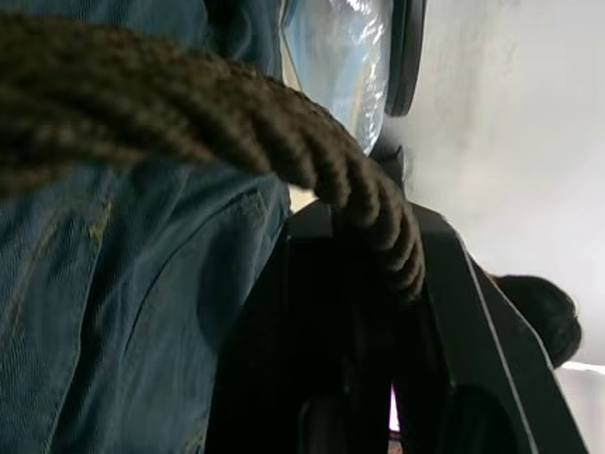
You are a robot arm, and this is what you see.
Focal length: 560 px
Question: Find which of the spot at pixel (414, 248) and the spot at pixel (163, 339) lies farther from the camera. Reply in plain English.
Answer: Between the spot at pixel (414, 248) and the spot at pixel (163, 339), the more distant from the lens is the spot at pixel (163, 339).

Question: Estimate the distance from the camera to the spot at pixel (320, 113). Reply in plain English.
Answer: Along the camera's viewing axis, the spot at pixel (320, 113) is 6.0cm out.

Question: Who's farther from the camera here, the spot at pixel (76, 409) or the spot at pixel (533, 93)? Reply in plain English.
Answer: Of the spot at pixel (76, 409) and the spot at pixel (533, 93), the more remote from the camera is the spot at pixel (533, 93).

